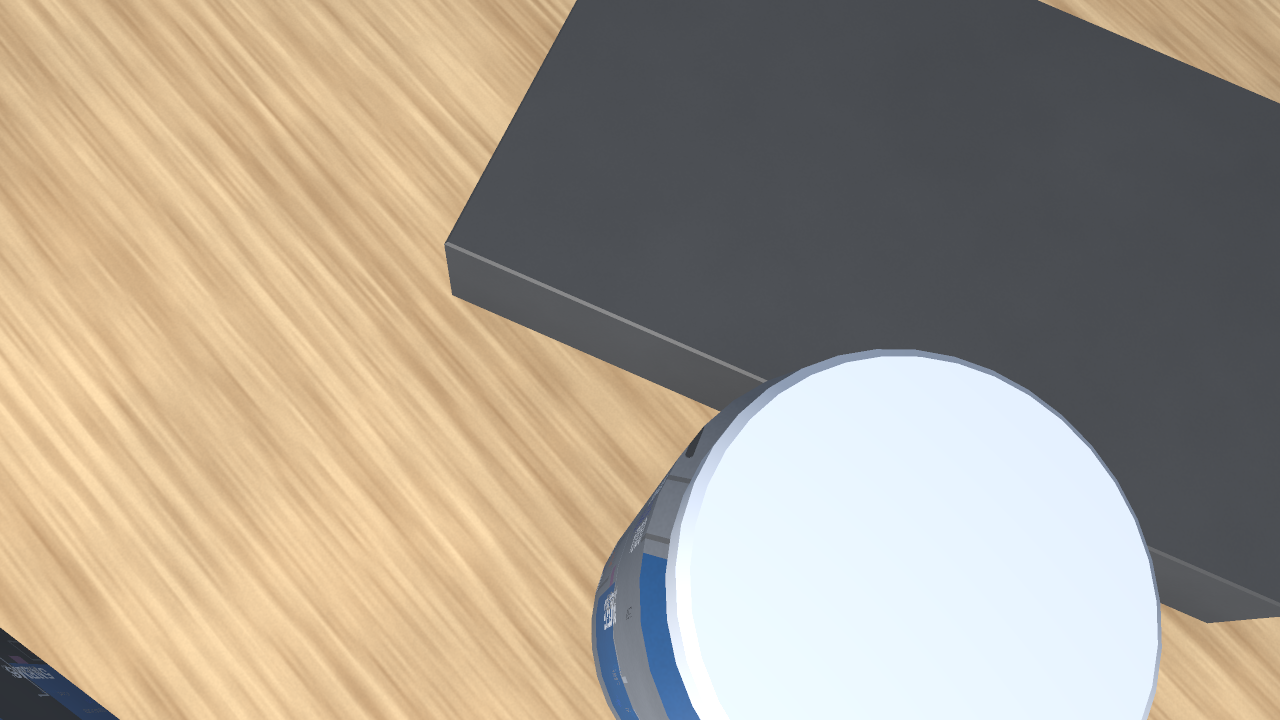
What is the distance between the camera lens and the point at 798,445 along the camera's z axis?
6.44 inches

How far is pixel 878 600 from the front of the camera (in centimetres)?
15.7

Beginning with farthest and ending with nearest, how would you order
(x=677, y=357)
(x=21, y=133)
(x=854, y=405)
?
(x=21, y=133) → (x=677, y=357) → (x=854, y=405)

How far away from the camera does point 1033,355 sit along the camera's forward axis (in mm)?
286

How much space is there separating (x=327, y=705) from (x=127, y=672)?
0.054m

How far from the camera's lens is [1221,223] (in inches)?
12.13

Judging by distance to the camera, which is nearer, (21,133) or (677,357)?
(677,357)

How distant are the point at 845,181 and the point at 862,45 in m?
0.050

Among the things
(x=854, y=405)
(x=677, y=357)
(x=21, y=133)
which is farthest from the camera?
(x=21, y=133)

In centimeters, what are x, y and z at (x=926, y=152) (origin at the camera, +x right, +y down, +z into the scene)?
(8.8, -6.4, 30.3)

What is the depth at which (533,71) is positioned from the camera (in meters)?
0.341

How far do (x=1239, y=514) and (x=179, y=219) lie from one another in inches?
12.90

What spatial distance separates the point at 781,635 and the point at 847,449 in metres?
0.033

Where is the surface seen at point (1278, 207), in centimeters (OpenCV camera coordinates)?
(20.3, -4.9, 31.3)

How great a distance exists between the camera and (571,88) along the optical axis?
29.5 cm

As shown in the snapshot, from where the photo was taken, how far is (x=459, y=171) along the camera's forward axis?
1.068ft

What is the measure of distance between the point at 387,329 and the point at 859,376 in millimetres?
180

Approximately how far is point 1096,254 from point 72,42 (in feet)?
1.097

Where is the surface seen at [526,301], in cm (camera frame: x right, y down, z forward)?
(-3.3, -1.7, 29.0)

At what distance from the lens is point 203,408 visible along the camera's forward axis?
0.955ft

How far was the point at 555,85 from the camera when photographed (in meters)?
0.295

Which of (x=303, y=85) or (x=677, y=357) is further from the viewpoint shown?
(x=303, y=85)
